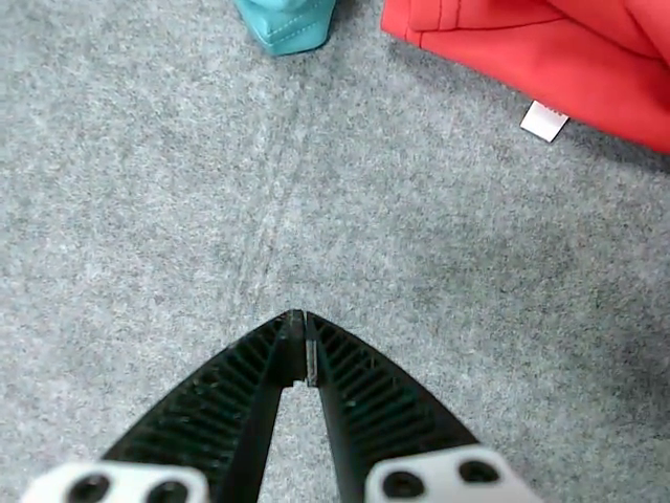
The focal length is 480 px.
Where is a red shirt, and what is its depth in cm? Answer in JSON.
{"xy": [544, 52], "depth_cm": 17.8}
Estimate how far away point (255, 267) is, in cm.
20.7
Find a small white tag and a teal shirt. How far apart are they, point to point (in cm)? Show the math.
Small white tag: pixel (542, 121), depth ≈ 19.5 cm
Teal shirt: pixel (286, 20), depth ≈ 18.2 cm
Gap in the image plane ≈ 10.9 cm
Depth gap = 19.5 − 18.2 = 1.3 cm
Distance = √(gap in the image plane² + depth gap²) = √(10.9² + 1.3²) = 11.0 cm
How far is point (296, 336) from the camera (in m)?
0.125
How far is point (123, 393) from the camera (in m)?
0.214
